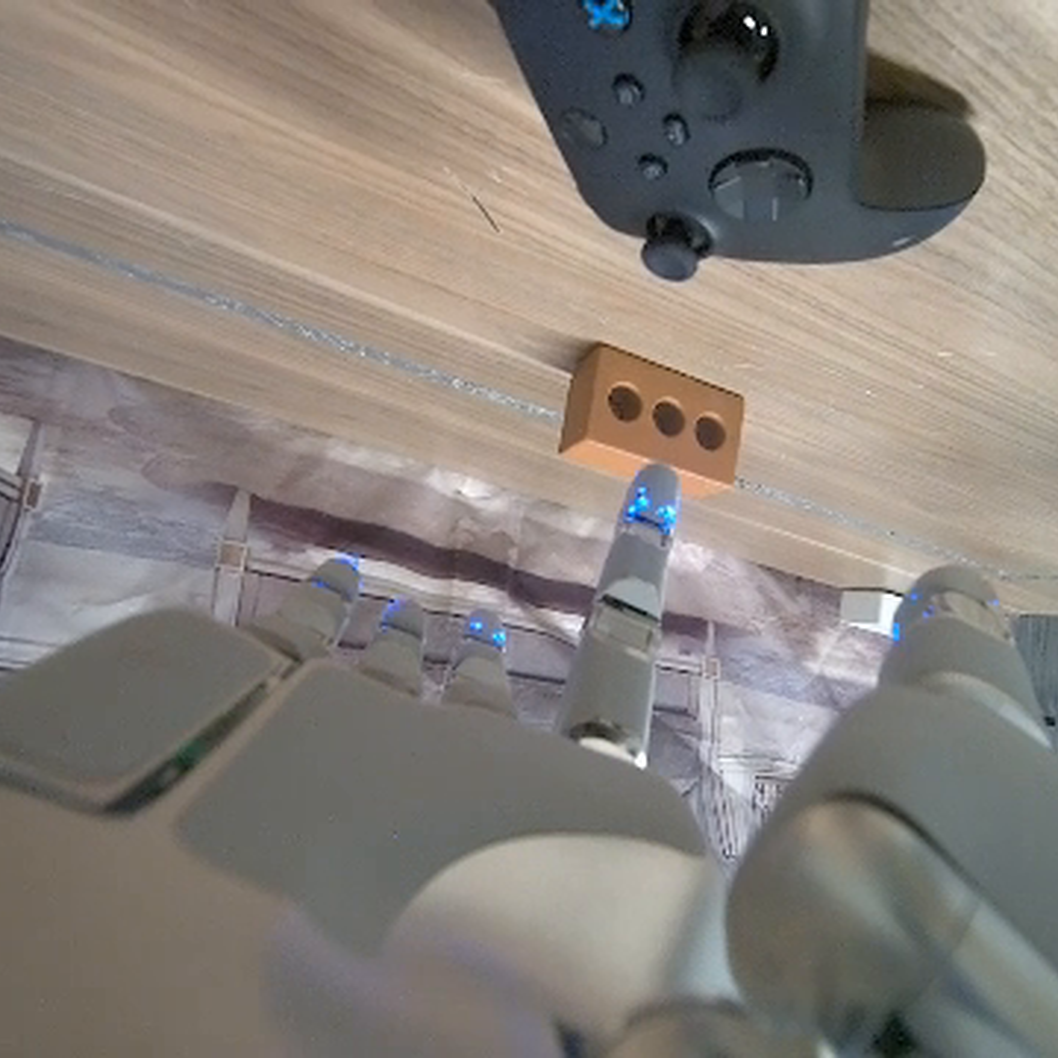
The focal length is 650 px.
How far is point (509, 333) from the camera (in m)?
0.370
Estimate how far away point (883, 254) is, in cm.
18.6
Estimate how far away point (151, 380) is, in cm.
60.6
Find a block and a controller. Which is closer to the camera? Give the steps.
Block: pixel (648, 415), depth ≈ 36.5 cm
Controller: pixel (739, 160), depth ≈ 15.0 cm
Depths: 15.0 < 36.5
Answer: controller
